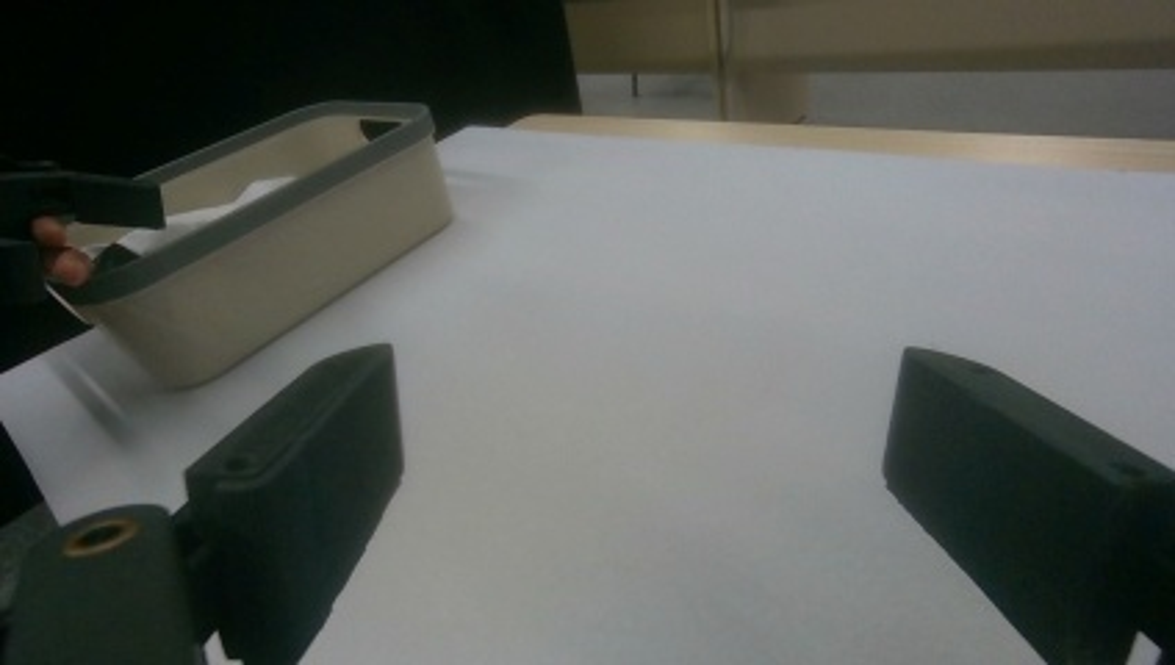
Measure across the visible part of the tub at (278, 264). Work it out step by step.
Actual size ≈ 24.7 cm
Opposite edges: (102, 327), (427, 114)
Size in the image = √((427 − 102)² + (327 − 114)²) = 389 px
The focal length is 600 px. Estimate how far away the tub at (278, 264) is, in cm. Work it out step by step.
Depth = focal length × actual size / size in the image = 600 × 24.7 / 389 = 38.1 cm
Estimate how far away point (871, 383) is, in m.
0.270
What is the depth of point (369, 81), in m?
1.219
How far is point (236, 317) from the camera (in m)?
0.378
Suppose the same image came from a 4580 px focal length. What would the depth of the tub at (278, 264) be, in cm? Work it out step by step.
Depth = focal length × actual size / size in the image = 4580 × 24.7 / 389 = 290.8 cm
